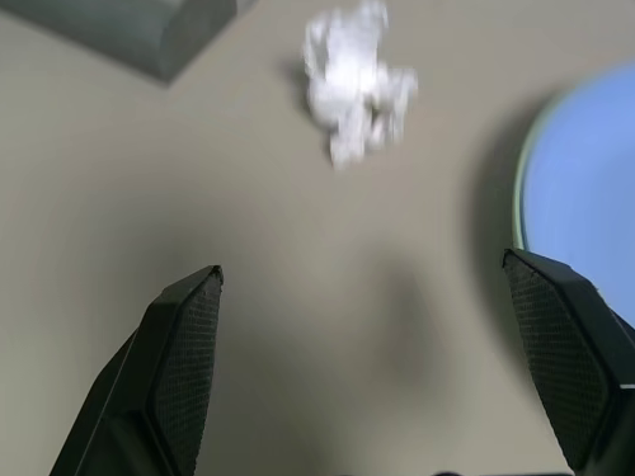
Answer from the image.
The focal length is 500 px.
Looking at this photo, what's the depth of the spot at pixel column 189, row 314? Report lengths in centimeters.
10.1 cm
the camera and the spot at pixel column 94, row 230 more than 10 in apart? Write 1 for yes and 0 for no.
0
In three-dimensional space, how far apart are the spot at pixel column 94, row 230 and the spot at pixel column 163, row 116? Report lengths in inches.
2.1 in
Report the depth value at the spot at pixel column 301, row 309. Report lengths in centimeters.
16.6 cm
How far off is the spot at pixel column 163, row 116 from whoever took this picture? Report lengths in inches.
7.8 in
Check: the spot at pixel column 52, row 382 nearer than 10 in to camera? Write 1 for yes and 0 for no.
1
